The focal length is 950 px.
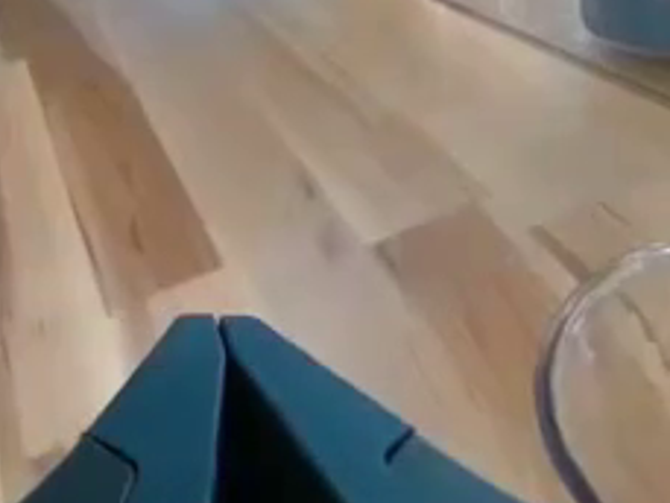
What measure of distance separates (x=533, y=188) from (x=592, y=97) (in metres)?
0.054

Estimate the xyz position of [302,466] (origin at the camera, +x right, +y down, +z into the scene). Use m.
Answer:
(-0.003, 0.016, 0.073)

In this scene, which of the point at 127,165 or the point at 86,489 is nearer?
the point at 86,489

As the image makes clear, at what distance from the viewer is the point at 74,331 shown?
12.21 inches

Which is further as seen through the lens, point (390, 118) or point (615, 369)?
point (390, 118)

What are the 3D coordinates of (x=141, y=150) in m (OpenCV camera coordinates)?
(-0.081, -0.042, 0.390)

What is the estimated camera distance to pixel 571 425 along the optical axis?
253mm

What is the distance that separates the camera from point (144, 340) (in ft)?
0.991

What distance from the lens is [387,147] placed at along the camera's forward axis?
358mm

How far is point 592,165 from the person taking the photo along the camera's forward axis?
328 millimetres

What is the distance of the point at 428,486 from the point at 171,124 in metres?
0.348

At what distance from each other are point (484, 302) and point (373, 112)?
114 mm

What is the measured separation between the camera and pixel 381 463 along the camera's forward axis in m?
0.073

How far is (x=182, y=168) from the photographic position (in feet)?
1.226

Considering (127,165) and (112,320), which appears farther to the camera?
(127,165)

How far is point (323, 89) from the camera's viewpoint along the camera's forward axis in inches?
15.66

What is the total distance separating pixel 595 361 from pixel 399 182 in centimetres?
10.0

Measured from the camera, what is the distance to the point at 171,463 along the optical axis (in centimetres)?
7.0

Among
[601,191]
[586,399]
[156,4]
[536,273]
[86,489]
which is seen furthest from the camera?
[156,4]

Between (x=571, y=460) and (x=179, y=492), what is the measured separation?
0.635 feet

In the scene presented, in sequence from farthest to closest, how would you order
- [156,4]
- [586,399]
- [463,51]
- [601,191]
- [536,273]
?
1. [156,4]
2. [463,51]
3. [601,191]
4. [536,273]
5. [586,399]

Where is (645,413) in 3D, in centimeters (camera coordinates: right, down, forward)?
(7.3, 3.9, 25.2)

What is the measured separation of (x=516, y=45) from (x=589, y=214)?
0.109 m
